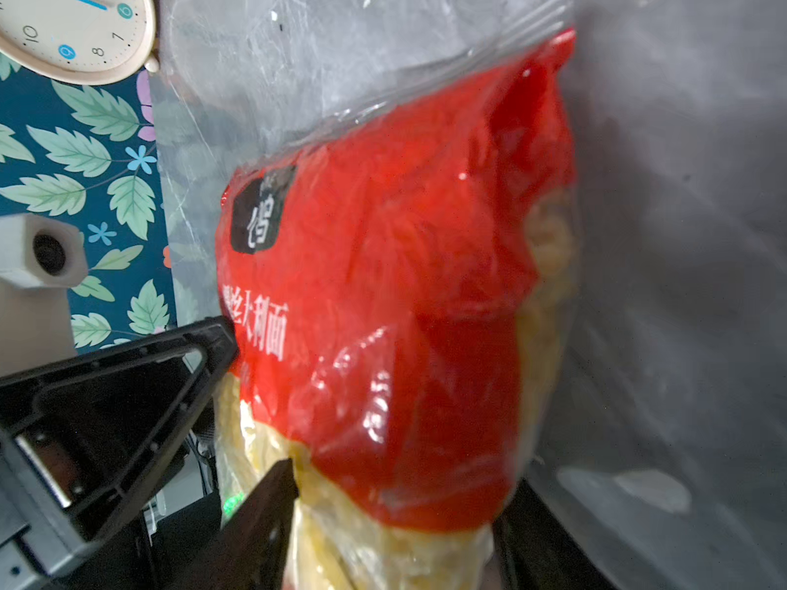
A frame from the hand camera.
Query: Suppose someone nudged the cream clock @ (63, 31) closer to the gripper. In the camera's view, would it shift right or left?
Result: right
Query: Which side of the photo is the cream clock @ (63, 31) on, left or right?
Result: left
